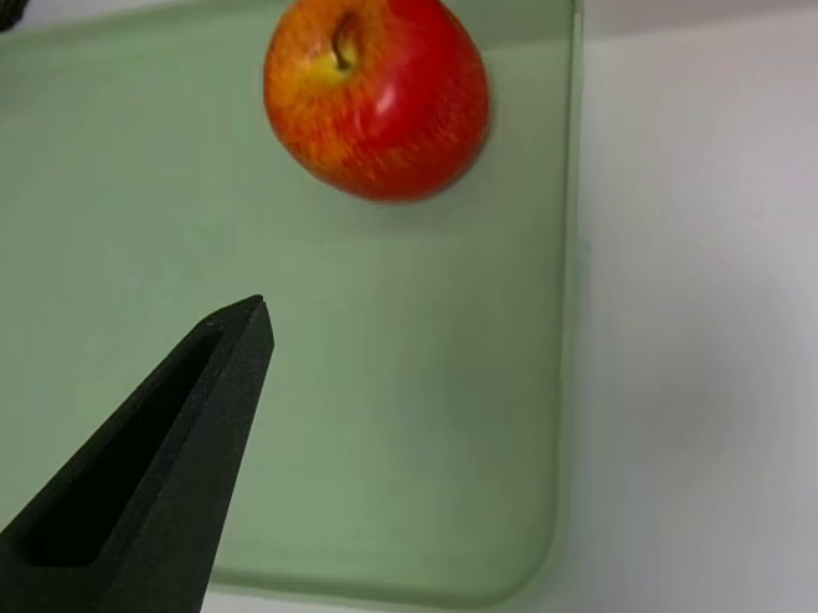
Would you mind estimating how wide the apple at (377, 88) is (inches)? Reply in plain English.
To grasp the apple at (377, 88), the gripper must open about 3.3 in.
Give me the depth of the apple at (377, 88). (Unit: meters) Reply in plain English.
The apple at (377, 88) is at a depth of 0.267 m.
